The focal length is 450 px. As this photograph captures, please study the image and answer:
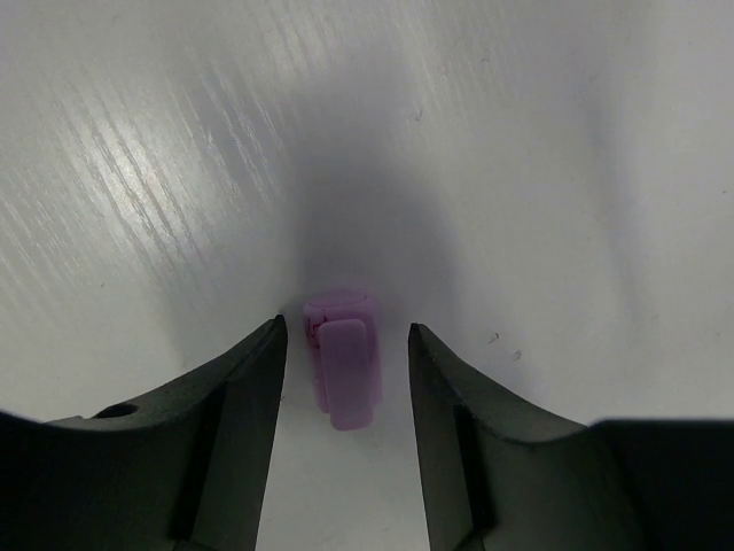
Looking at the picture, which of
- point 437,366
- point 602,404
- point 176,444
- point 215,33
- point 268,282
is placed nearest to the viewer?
point 176,444

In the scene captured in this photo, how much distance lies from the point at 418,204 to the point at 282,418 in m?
0.09

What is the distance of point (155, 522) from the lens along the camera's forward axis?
0.211ft

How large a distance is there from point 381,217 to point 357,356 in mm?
45

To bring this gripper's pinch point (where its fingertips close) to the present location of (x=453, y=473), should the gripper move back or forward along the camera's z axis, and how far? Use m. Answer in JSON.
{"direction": "back", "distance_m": 0.074}

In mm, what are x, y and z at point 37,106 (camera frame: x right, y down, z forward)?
(-92, -48, 125)

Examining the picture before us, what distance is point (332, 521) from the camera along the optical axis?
0.19m

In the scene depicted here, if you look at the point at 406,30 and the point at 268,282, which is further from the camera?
the point at 268,282

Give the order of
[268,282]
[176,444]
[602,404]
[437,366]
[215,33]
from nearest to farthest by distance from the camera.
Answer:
[176,444] < [437,366] < [215,33] < [268,282] < [602,404]

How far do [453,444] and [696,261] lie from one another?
5.56 inches

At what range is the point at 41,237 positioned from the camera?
13.6 cm

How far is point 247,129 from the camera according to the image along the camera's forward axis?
5.20 inches

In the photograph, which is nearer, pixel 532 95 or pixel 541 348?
pixel 532 95

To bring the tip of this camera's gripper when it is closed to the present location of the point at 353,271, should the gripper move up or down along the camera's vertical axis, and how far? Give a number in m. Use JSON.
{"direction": "up", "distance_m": 0.020}

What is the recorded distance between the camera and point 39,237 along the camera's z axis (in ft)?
0.45

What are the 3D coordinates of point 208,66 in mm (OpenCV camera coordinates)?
(-44, -60, 125)

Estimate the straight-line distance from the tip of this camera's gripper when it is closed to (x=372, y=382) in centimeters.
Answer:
1.9

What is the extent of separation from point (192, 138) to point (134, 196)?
2.5 cm

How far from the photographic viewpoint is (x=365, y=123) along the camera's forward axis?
135 mm

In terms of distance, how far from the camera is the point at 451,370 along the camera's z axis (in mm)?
102

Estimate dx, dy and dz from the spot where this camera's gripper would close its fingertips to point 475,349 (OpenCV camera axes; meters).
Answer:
(0.046, 0.008, 0.016)

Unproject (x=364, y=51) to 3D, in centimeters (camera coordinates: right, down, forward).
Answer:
(0.0, -6.5, 12.8)

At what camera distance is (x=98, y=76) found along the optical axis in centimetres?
12.4

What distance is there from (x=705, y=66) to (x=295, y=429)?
18.4 centimetres

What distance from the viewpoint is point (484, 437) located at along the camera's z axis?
59mm

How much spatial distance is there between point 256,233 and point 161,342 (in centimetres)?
5.1

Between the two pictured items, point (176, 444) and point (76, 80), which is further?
point (76, 80)
